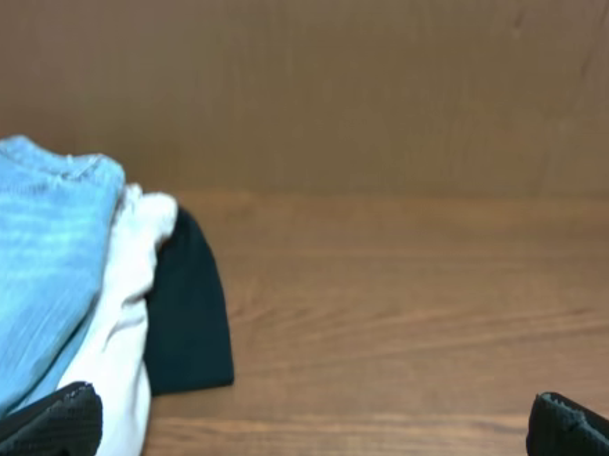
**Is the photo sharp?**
No, the photo looks somewhat soft and blurry.

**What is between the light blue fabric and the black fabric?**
The white fabric

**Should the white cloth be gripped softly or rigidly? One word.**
Softly

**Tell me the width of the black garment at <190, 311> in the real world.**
Just about 69 millimetres.

